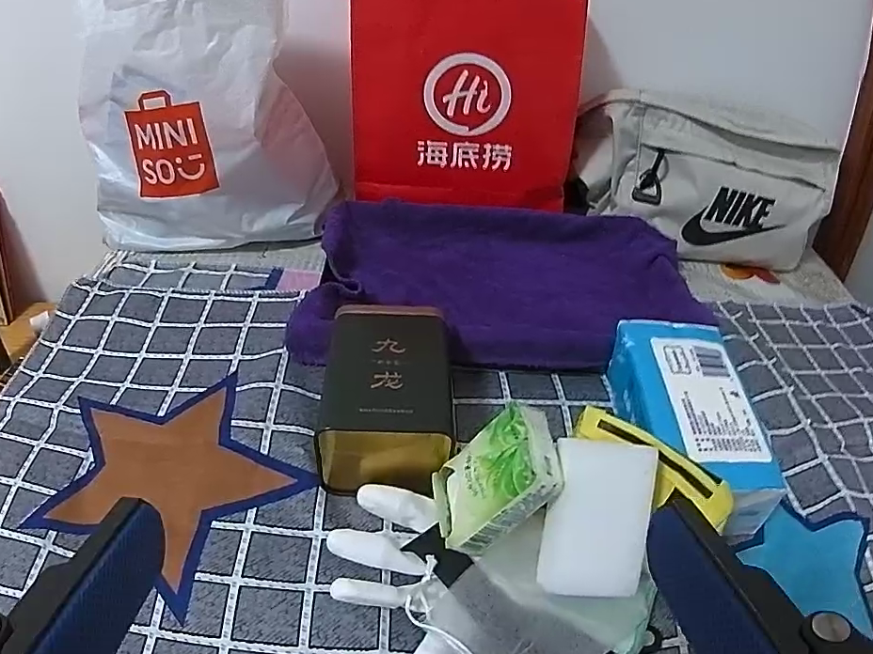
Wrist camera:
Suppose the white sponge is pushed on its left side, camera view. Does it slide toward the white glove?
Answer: No.
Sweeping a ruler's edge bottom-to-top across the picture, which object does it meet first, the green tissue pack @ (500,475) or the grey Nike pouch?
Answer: The green tissue pack.
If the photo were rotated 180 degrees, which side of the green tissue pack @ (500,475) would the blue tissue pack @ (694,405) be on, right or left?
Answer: Left.
